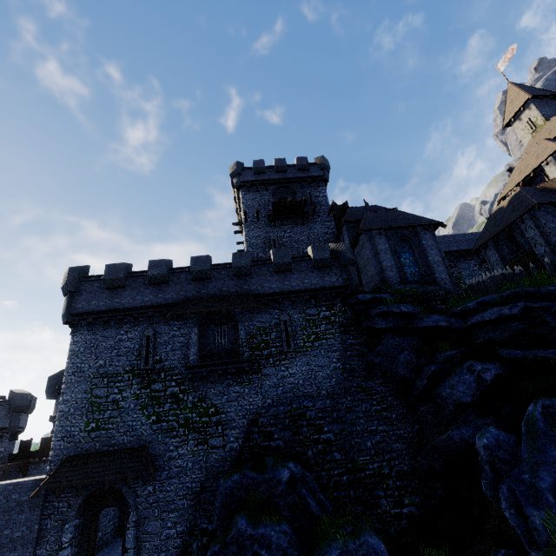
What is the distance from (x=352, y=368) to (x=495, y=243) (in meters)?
17.9

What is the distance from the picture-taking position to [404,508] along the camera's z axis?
14.4m

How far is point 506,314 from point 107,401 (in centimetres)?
2363

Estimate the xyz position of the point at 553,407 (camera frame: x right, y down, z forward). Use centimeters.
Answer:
(1098, 514, 1107)

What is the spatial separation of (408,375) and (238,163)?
27.4m

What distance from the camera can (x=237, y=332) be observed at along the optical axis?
1956cm

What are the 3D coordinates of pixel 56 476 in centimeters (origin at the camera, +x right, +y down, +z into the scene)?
(-1199, 1072, 1502)

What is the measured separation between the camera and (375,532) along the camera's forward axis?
46.2 ft

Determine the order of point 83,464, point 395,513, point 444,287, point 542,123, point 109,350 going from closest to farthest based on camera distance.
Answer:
1. point 395,513
2. point 83,464
3. point 109,350
4. point 444,287
5. point 542,123

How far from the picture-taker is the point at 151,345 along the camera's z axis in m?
18.5

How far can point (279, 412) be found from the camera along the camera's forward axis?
16.9 metres

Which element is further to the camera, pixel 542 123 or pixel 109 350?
pixel 542 123

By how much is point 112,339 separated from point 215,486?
36.6 ft

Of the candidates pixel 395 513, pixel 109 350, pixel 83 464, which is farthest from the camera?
pixel 109 350

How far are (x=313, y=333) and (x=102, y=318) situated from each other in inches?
576

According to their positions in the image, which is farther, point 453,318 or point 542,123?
point 542,123

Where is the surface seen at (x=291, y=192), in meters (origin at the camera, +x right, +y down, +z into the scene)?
(1.54, -9.81, 31.86)

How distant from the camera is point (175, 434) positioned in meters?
16.5

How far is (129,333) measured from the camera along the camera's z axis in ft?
62.0

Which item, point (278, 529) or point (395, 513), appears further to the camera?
point (395, 513)

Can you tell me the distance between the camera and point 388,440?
52.7ft

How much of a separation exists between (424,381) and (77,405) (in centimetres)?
2092

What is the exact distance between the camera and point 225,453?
637 inches
